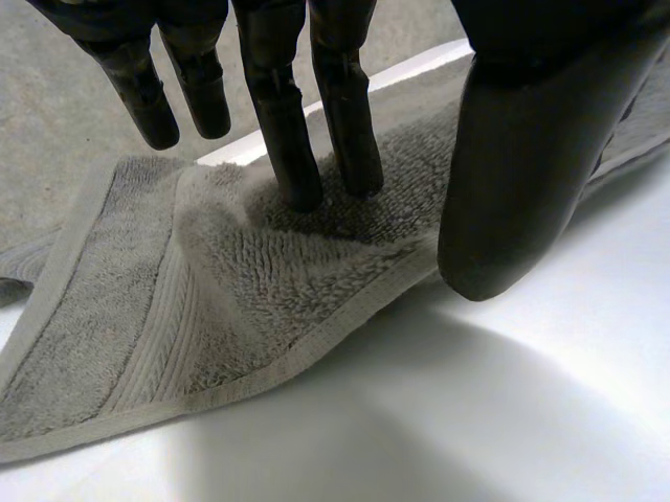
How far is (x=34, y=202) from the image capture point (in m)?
0.547

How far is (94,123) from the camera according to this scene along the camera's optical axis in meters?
0.569

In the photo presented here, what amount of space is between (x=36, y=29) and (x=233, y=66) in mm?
261

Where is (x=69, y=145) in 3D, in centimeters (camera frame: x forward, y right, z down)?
(55.7, -36.4, -14.9)

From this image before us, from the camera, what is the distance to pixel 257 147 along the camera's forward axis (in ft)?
1.958

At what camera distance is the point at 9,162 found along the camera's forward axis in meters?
0.524

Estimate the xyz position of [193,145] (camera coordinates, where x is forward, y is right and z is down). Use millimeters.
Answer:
(653, -228, -174)

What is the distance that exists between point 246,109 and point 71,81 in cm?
25.0

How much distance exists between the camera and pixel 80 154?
56.6 cm

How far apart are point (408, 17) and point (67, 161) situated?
70.1cm

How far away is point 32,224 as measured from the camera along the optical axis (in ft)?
1.811

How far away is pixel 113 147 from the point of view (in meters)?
0.589

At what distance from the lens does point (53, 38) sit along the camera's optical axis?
20.66 inches

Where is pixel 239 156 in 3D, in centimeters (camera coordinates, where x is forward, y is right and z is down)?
(58.6, -13.8, -14.0)

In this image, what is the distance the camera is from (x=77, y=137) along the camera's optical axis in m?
0.561

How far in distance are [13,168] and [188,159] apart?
22.7cm

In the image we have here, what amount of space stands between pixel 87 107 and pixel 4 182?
144mm
